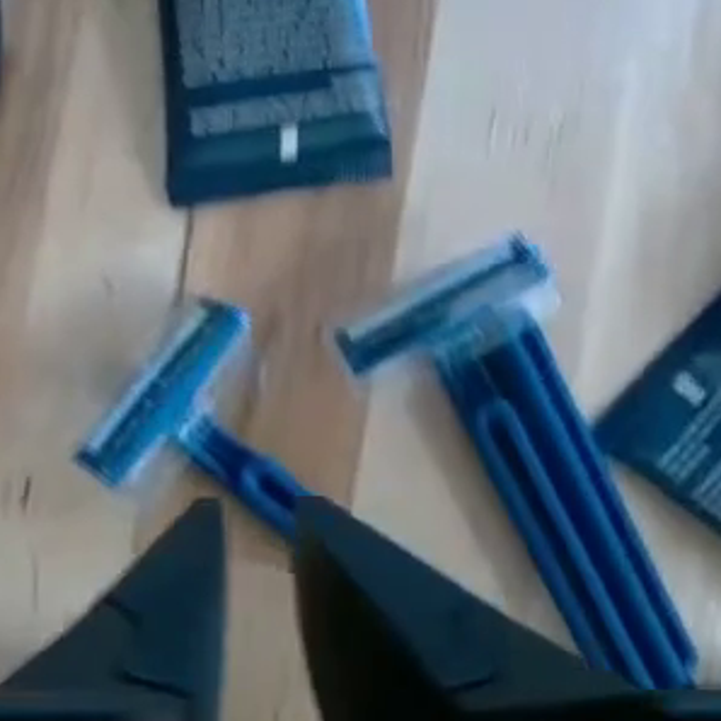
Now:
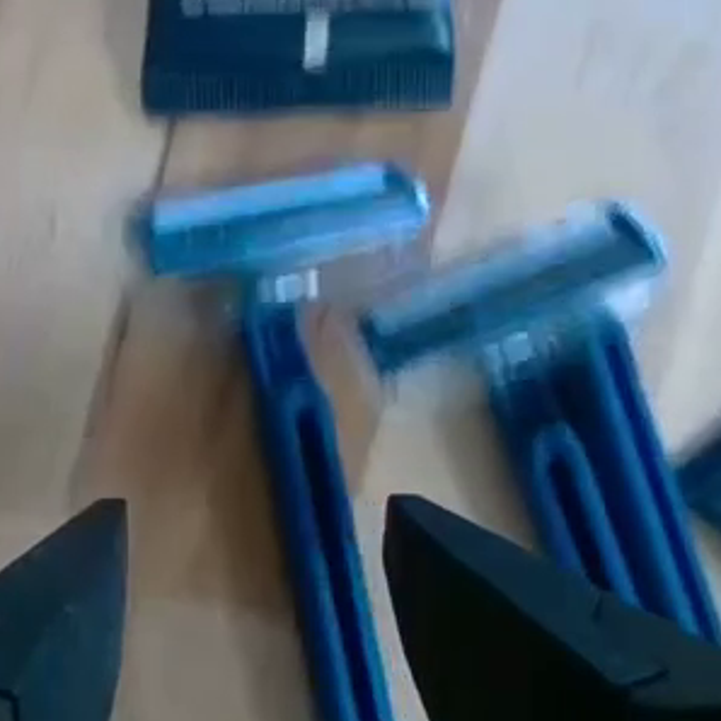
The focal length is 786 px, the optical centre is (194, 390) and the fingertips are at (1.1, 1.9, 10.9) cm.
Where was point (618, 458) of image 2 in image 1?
[544, 422]
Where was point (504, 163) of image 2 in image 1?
[437, 209]
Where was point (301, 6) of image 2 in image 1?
[275, 121]
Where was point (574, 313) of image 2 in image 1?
[496, 316]
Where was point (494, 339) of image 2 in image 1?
[439, 341]
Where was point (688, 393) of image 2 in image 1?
[599, 365]
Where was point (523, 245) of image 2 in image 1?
[451, 271]
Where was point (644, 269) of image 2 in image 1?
[541, 282]
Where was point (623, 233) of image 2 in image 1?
[520, 257]
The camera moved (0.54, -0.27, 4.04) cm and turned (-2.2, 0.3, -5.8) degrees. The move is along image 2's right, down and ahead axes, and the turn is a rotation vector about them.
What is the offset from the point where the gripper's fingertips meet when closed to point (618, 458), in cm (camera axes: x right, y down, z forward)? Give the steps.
Match in image 1: (544, 422)
Lens distortion: small
Without the rotation = (544, 422) rotated by (2.2, -0.3, 5.8) degrees = (535, 427)
Shift in x = 535 - 618 = -83 px
Pixels from centre = 535 - 194 = 341 px
Depth = (focal length · move right - pixels from centre · move ahead) / shift = (786 · 0.54 - 341 · 4.04) / (-83) = (424.44 - 1377.64) / (-83) = -953.2 / (-83) = 11.5 cm
Right of the camera = (x - centre x) · depth / focal length = (618 - 194) · 11.5 / 786 = 6.2 cm
Down from the camera = (y - centre y) · depth / focal length = (458 - 390) · 11.5 / 786 = 1.0 cm
Offset = (right, down, depth) - fingertips = (6.2, 1.0, 11.5) - (1.1, 1.9, 10.9) = (5.1, -0.9, 0.6) cm
Between the fingers? no
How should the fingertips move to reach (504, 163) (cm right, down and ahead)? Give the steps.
Match in image 1: (437, 209)
Lens distortion: small
Without the rotation = (437, 209) rotated by (2.2, -0.3, 5.8) degrees = (453, 203)
Shift in x = 453 - 504 = -51 px
Pixels from centre = 453 - 194 = 259 px
Depth = (focal length · move right - pixels from centre · move ahead) / shift = (786 · 0.54 - 259 · 4.04) / (-51) = (424.44 - 1046.36) / (-51) = -621.92 / (-51) = 12.2 cm
Right of the camera = (x - centre x) · depth / focal length = (504 - 194) · 12.2 / 786 = 4.8 cm
Down from the camera = (y - centre y) · depth / focal length = (163 - 390) · 12.2 / 786 = -3.5 cm
Offset = (right, down, depth) - fingertips = (4.8, -3.5, 12.2) - (1.1, 1.9, 10.9) = (3.7, -5.4, 1.3) cm
Between the fingers? no
